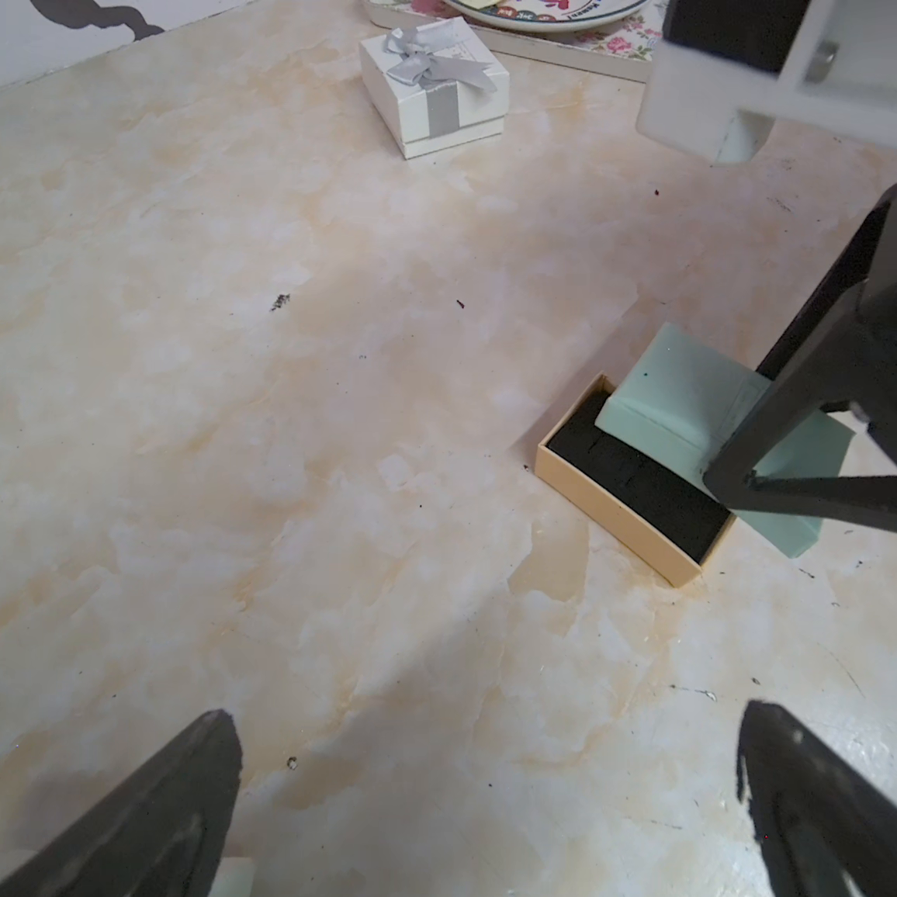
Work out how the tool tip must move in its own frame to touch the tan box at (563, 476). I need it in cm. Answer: 3.4 centimetres to the right / 2.4 centimetres down / 13.0 centimetres forward
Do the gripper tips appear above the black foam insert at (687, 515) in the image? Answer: no
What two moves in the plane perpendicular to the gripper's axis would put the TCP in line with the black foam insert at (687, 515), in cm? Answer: 8.0 centimetres to the right / 2.8 centimetres down
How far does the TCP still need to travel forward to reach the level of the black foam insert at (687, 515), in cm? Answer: 10.9 centimetres
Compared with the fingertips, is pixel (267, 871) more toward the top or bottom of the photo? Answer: bottom
